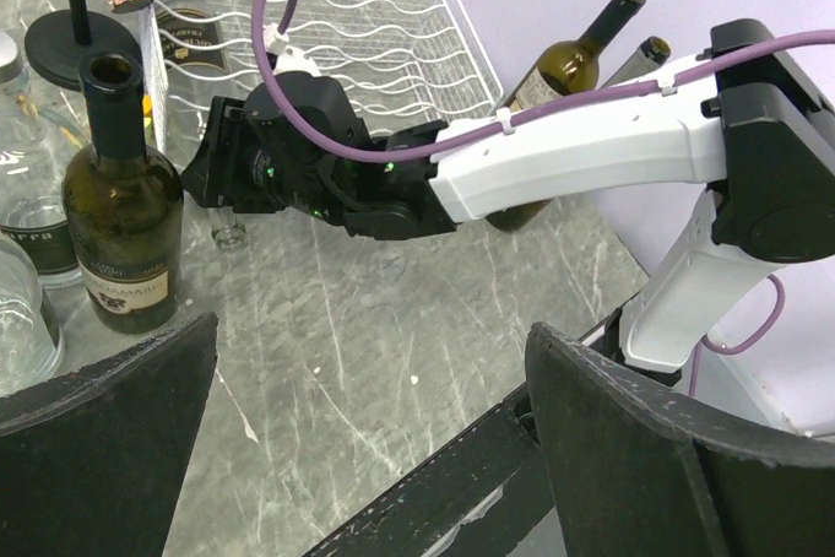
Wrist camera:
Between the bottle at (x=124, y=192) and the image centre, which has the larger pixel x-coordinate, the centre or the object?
the centre
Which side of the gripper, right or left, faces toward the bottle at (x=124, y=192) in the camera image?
left
